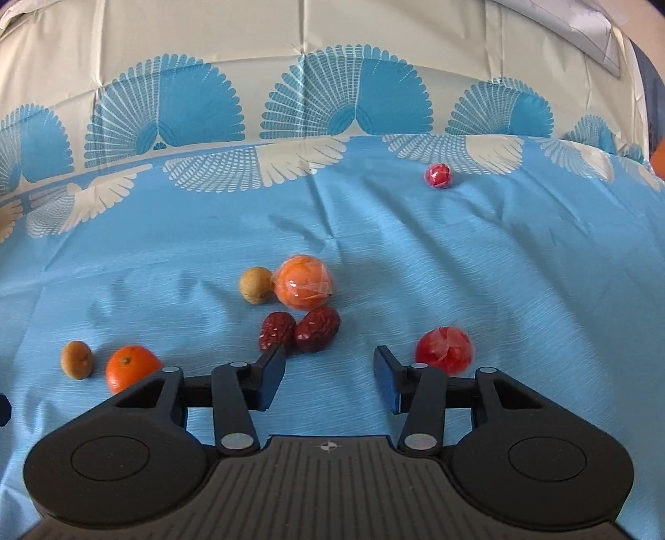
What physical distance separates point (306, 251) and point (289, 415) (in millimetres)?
133

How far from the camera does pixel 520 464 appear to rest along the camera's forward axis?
0.044 m

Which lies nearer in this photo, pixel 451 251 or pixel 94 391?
pixel 94 391

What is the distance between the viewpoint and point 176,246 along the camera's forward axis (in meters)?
0.258

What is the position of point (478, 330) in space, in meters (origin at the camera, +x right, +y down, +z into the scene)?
(0.095, 0.033, 0.183)

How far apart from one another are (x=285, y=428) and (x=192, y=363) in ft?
0.235

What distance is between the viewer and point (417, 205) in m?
0.293

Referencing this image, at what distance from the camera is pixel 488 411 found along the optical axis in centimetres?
6.5

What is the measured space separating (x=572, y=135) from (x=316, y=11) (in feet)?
1.833

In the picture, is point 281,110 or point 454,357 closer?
point 454,357

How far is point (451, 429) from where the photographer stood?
12.6cm

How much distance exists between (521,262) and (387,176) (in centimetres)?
18.3

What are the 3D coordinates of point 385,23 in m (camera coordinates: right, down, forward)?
(0.083, -0.381, 0.346)

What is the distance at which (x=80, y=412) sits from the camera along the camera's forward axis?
0.137 meters

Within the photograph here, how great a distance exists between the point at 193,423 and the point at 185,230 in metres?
0.201

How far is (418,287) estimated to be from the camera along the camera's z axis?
212 millimetres

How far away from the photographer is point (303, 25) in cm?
33.6

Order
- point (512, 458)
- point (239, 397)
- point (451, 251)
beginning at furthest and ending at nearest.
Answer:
point (451, 251) → point (239, 397) → point (512, 458)

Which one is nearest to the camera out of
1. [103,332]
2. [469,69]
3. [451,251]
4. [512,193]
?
[103,332]

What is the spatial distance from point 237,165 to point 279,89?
0.131 metres

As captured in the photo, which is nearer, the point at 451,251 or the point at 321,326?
the point at 321,326

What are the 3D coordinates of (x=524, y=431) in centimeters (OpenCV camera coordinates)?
(4.3, 3.4, 5.3)

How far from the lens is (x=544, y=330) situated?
6.80 inches
